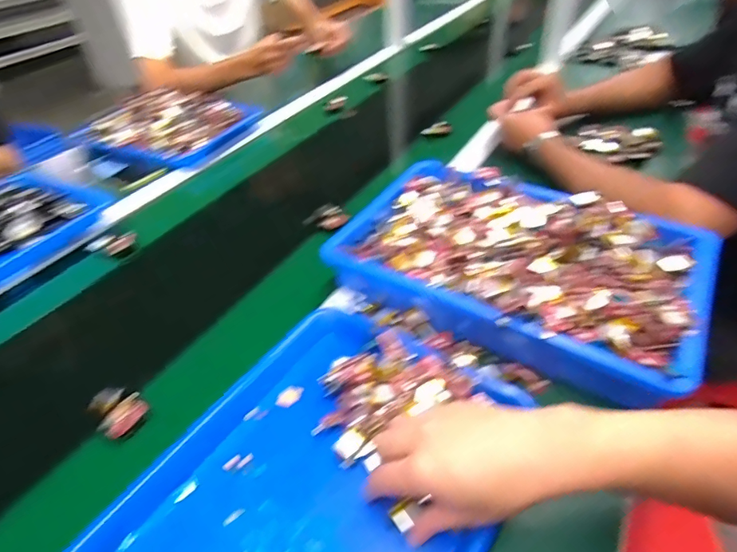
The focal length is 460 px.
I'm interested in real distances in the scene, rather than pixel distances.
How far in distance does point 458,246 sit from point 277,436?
0.286m

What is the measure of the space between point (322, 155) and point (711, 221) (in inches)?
55.74

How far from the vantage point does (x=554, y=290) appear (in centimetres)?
43.9

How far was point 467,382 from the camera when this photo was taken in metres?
0.424

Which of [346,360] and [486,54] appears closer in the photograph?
[346,360]

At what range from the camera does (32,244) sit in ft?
2.035

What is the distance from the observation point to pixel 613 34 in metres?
1.139

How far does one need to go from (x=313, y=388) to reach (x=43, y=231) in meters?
0.472

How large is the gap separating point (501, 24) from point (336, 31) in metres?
1.139

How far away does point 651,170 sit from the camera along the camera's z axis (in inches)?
28.95

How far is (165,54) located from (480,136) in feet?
2.555

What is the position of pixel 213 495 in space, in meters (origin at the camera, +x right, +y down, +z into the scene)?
(-0.127, 0.181, 0.376)

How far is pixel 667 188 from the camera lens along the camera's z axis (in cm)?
55.0

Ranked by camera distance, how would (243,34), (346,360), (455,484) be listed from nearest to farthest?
(455,484), (346,360), (243,34)

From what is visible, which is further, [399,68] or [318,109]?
[399,68]

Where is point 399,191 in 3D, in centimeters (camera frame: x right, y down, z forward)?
(4.1, -11.1, 60.7)

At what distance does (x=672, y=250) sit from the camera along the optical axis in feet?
1.646

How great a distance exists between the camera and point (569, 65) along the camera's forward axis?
1.050 metres

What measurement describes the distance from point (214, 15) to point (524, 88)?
82.7 cm

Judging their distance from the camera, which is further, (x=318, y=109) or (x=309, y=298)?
(x=318, y=109)

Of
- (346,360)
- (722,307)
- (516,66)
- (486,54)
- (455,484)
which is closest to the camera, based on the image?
(455,484)

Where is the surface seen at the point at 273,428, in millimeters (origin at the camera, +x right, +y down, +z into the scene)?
(-87, 139, 418)

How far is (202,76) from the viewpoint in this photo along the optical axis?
3.271 ft
